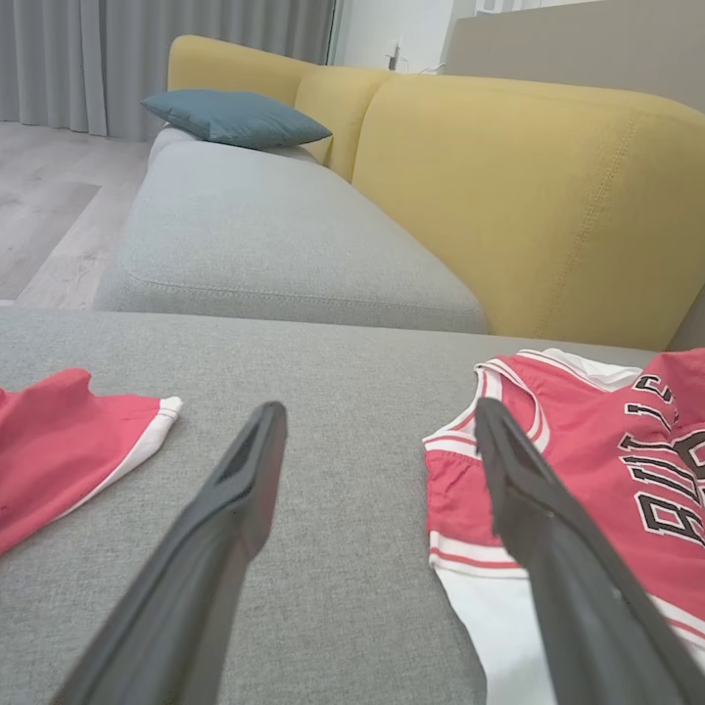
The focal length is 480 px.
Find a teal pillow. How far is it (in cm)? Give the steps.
Location: (235, 117)
Edge pixels: (142, 101), (331, 134)
Size in pixels = sqrt((331 - 142)**2 + (134 - 101)**2) = 192 px
Physical size ~ 65.6 cm
Distance = focal length * physical size / size in pixels = 480 * 65.6 / 192 = 164.0 cm
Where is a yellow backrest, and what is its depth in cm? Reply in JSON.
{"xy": [553, 197], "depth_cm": 69.0}
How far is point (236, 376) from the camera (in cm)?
34.6
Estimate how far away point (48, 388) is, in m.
0.25
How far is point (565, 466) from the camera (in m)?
0.31
